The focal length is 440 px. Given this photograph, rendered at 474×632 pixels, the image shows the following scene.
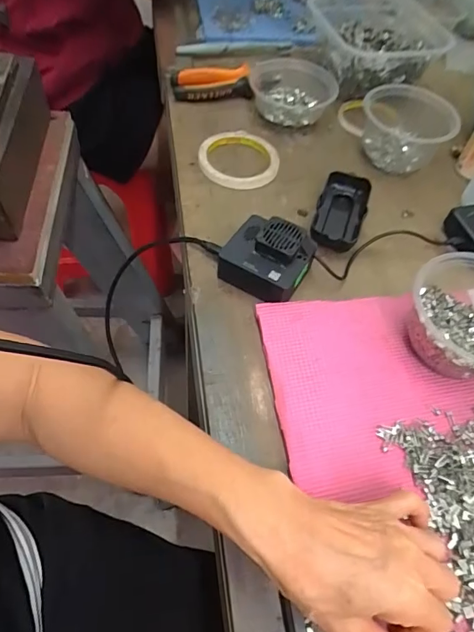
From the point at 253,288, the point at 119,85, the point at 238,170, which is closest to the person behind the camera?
the point at 253,288

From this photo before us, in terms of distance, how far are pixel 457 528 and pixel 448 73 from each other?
70.2 cm

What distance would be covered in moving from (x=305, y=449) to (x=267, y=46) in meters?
0.62

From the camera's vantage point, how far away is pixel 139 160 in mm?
892

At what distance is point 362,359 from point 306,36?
59.1 cm

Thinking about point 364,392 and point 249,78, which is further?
point 249,78

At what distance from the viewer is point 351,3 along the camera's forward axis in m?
0.71

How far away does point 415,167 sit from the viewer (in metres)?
0.57

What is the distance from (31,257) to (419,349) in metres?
0.41

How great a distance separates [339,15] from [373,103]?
9.02 inches

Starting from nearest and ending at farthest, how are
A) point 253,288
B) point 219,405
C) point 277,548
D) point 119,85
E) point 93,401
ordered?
point 277,548 → point 93,401 → point 219,405 → point 253,288 → point 119,85

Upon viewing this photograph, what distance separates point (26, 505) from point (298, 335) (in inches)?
13.89

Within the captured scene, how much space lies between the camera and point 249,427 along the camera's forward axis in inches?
14.27

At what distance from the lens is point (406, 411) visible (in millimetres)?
370

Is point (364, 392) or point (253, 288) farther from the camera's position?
point (253, 288)

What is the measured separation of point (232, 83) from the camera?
2.020ft

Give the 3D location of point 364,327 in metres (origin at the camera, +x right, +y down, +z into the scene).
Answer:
(0.122, 0.011, 0.420)

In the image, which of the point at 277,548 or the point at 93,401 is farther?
the point at 93,401

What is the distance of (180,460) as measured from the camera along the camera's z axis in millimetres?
272

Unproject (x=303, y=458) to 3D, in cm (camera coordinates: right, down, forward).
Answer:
(5.3, 11.3, 34.3)

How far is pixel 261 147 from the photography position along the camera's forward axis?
1.867 feet

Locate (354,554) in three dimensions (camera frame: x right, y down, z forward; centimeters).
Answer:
(6.6, 13.3, 23.8)

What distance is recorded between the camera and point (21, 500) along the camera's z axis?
47.6 cm
